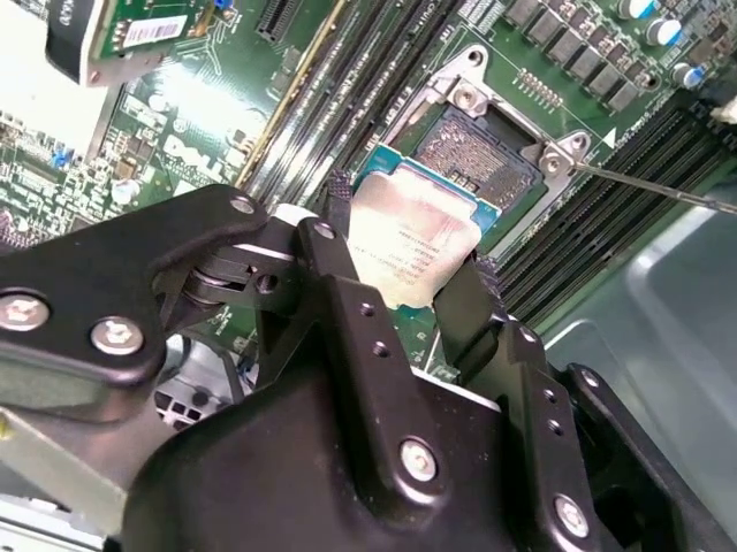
Check which of pixel 689,424 and pixel 141,275 is farther from the camera. Reply in plain English. Pixel 689,424 is further.
Distance of the cpu seen at 415,229 from the lens? Reply in plain English. The cpu seen at 415,229 sits about 14.3 centimeters away.
dist the thin locking lever seen at 658,188 to the cpu seen at 415,229? Reply in plain English. It comes to 8.1 centimeters.
